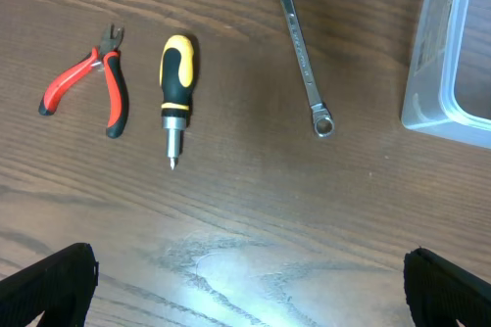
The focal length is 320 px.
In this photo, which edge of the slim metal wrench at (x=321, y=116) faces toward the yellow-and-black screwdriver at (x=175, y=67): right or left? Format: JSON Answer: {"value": "left"}
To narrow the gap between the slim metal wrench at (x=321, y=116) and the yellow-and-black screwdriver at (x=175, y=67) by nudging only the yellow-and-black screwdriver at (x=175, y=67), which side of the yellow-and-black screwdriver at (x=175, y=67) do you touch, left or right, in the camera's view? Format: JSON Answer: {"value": "left"}
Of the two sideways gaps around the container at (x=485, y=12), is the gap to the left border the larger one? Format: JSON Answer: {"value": "yes"}
